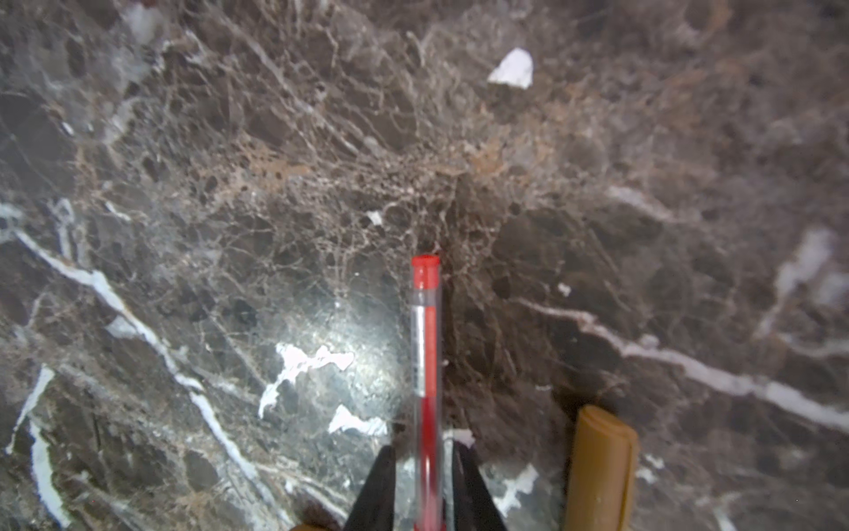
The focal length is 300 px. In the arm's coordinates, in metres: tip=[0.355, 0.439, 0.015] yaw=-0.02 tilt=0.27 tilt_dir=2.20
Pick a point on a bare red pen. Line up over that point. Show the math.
Bare red pen: pixel (426, 312)
Where the gripper would land: (418, 436)
Offset right in the picture: about 0.002 m
Offset up in the picture: about 0.039 m
Picture right, in the arm's axes = (cos(yaw), sin(yaw)) = (cos(-0.02), sin(-0.02)) = (1.000, -0.020)
Picture up, in the arm's axes = (-sin(yaw), cos(yaw)) = (0.020, 1.000)
Move = offset right * picture right + offset up * picture up = 0.002 * (1.000, -0.020) + 0.039 * (0.020, 1.000) = (0.003, 0.039) m
New position = tip + move = (0.355, 0.439) + (0.003, 0.039) = (0.358, 0.478) m
Length of the move = sqrt(0.003^2 + 0.039^2) = 0.039 m
Lined up before the move (within 0.02 m)? 0.039 >= 0.02, so no
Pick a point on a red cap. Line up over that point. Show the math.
Red cap: pixel (426, 262)
Where the gripper would land: (418, 436)
Offset right in the picture: about 0.002 m
Offset up in the picture: about 0.052 m
Picture right, in the arm's axes = (cos(yaw), sin(yaw)) = (cos(-0.02), sin(-0.02)) = (1.000, -0.020)
Picture up, in the arm's axes = (-sin(yaw), cos(yaw)) = (0.020, 1.000)
Move = offset right * picture right + offset up * picture up = 0.002 * (1.000, -0.020) + 0.052 * (0.020, 1.000) = (0.003, 0.052) m
New position = tip + move = (0.355, 0.439) + (0.003, 0.052) = (0.358, 0.491) m
Length of the move = sqrt(0.003^2 + 0.052^2) = 0.052 m
Lined up before the move (within 0.02 m)? 0.052 >= 0.02, so no
